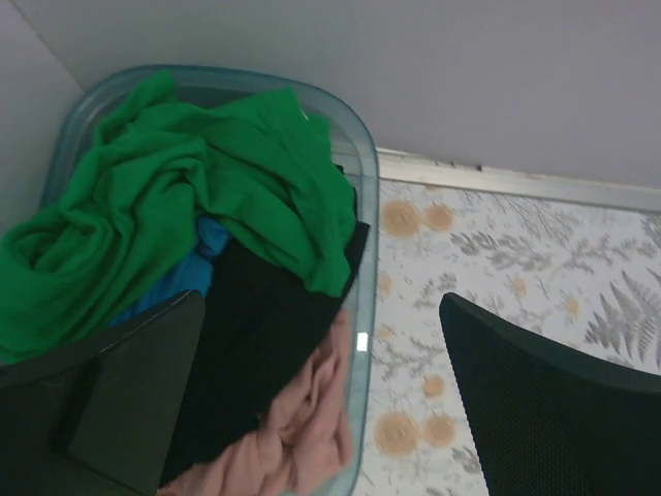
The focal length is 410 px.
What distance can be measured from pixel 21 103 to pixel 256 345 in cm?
22.5

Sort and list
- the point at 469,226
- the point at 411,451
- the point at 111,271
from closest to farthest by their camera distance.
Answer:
1. the point at 111,271
2. the point at 411,451
3. the point at 469,226

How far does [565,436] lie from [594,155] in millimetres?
405

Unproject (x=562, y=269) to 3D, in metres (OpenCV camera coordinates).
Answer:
(0.246, 0.018, 0.412)

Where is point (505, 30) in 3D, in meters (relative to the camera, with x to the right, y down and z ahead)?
(0.116, -0.140, 0.253)

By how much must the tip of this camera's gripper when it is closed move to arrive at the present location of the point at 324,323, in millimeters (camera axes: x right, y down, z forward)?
(3, 33, 137)

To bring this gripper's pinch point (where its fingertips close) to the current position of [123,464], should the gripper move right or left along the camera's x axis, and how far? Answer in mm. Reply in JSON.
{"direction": "left", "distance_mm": 45}

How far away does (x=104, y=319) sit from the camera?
242mm

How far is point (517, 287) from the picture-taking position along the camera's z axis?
1.323 ft

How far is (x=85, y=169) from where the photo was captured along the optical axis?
24.6cm

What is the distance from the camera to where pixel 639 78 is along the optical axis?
27.9cm

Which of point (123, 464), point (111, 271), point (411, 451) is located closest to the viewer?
point (123, 464)

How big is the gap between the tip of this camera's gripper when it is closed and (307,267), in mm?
117

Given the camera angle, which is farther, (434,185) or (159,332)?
(434,185)

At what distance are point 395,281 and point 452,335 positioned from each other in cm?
25.9

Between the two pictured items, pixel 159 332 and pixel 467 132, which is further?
pixel 467 132

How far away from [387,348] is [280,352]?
14.1 cm

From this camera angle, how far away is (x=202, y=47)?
300 mm

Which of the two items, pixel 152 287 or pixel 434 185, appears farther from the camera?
pixel 434 185

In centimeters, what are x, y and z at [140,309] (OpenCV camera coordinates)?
(-11.3, 3.6, 25.2)

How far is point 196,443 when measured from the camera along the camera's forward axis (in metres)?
0.27

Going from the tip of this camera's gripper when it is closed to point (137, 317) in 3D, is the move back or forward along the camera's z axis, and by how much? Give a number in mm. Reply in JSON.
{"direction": "back", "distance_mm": 37}

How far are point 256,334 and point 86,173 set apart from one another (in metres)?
0.15

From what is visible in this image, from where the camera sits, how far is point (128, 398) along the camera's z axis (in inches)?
3.76

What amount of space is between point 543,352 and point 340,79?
0.28 m

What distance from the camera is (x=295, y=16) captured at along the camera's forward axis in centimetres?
26.2

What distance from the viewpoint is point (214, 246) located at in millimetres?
270
